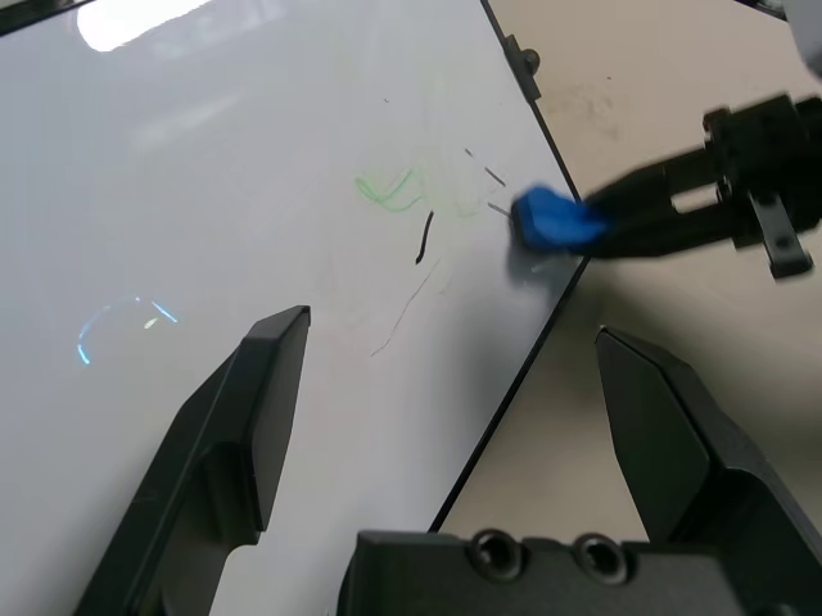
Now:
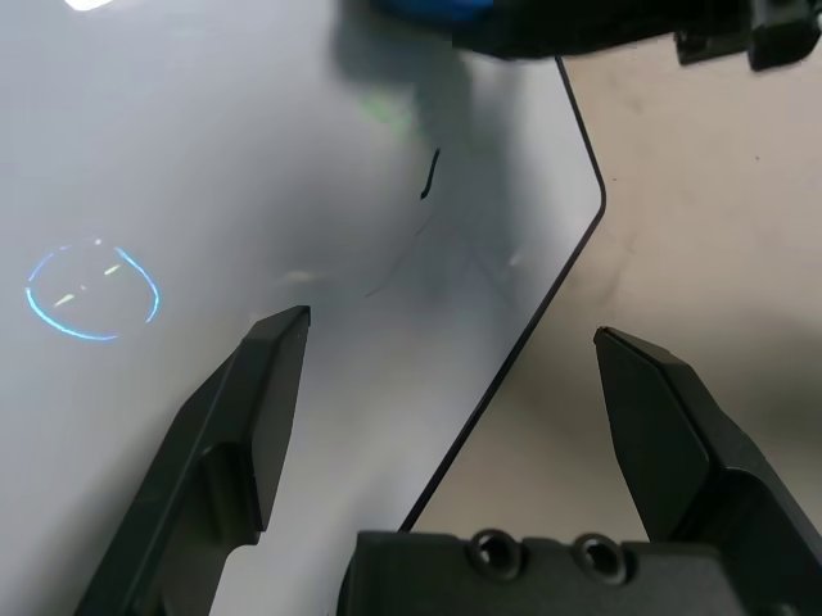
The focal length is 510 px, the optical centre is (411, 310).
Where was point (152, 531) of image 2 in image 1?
on the gripper
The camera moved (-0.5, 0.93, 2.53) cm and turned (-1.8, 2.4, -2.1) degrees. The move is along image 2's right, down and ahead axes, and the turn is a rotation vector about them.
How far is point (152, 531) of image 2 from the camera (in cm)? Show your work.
Same point in image 1: it moves with the camera, so can't triangulate
Depth ≈ 6.3 cm
